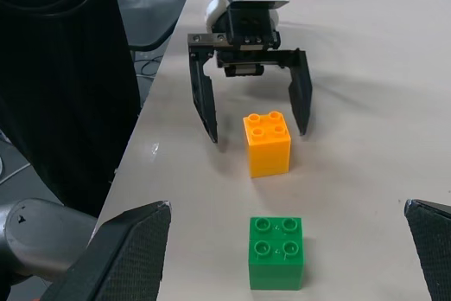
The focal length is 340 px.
Prompt: How broad is the yellow-orange cube near 267,137? Use cm. Return JSON.
Response: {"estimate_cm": 3.0}

Prompt: How far is the green cube near 276,258 from where the picture was taken? Use cm. Return JSON.
Response: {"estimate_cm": 18.1}

Prompt: How long would the green cube near 276,258 be if I held it up to a ruler? Use cm. Return JSON.
Response: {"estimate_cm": 4.2}

Prompt: Length of the yellow-orange cube near 267,137 (longest side)? Use cm. Return JSON.
Response: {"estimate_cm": 4.3}

